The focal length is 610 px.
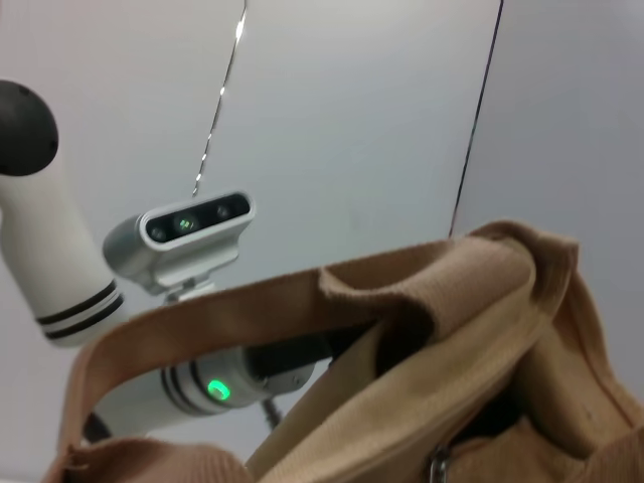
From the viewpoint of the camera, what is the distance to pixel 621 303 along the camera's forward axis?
0.654 meters

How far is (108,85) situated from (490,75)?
556 millimetres

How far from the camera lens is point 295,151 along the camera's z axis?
846mm

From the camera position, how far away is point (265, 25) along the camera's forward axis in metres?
0.829

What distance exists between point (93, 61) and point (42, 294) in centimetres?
45.9

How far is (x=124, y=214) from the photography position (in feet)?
2.515

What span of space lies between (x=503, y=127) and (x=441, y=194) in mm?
132

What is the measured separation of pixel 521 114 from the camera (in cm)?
85.8

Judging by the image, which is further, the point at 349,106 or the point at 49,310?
the point at 349,106

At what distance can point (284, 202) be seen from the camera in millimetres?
842

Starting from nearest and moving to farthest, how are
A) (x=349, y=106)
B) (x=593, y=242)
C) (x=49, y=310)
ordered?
(x=49, y=310) < (x=593, y=242) < (x=349, y=106)

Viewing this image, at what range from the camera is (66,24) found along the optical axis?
2.423 ft

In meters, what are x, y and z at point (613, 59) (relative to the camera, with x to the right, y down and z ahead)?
(0.336, -0.217, 0.727)

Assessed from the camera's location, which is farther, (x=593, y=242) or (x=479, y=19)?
(x=479, y=19)

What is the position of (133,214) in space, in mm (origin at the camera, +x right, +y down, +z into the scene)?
(-246, -35, 770)

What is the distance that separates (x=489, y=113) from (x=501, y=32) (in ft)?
0.427

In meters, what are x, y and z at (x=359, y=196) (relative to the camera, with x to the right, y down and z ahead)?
(0.045, -0.067, 0.883)

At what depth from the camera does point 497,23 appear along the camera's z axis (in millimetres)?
956

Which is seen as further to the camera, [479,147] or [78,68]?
[479,147]

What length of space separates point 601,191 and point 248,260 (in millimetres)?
446

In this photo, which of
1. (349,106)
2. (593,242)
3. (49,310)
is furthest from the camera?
(349,106)

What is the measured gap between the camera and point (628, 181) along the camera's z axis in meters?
0.672

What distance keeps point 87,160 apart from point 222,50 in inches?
8.91
